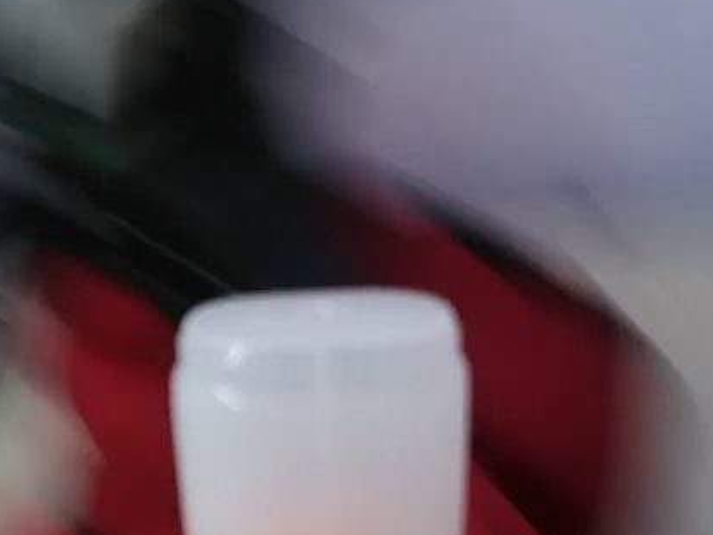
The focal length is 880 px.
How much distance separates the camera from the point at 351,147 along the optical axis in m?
0.652

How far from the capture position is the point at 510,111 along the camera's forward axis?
645mm

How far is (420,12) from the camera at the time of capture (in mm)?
594

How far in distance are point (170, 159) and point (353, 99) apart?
45.5cm

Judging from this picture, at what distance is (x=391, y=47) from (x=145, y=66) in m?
0.424

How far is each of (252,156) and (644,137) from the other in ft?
1.770

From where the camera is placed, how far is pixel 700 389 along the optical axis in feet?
2.070

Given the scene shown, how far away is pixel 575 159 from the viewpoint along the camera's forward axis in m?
0.673

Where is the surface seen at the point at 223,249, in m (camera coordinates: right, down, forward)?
(-0.029, -0.004, 0.190)

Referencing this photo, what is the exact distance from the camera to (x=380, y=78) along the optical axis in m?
0.621

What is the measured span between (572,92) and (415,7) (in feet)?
0.449

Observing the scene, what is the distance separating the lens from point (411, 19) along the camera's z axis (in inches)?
23.49

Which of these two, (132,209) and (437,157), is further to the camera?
(437,157)

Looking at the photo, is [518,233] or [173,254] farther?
[518,233]

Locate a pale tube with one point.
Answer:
(321, 516)

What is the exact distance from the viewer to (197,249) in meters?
0.181

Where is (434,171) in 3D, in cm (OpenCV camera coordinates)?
(5.9, -7.3, 67.0)
